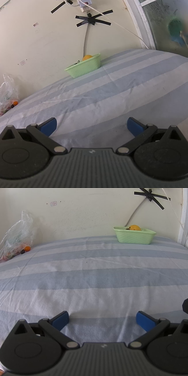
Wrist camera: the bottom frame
What's the length of the vector from the pale green basket at x=134, y=236 to the orange fruit at x=135, y=227? Round it.

roughly 0.11 meters

For this image, determine the depth of the pale green basket at x=134, y=236. Round it.

roughly 0.36 meters

What's the camera's distance to the orange fruit at x=135, y=227? Round it.

roughly 0.42 meters

Depth of the surface at x=106, y=266 from the viewer? Round it.

roughly 0.25 meters

Depth to the blue-and-white striped cloth at x=95, y=277, please. Round it.

roughly 0.22 meters

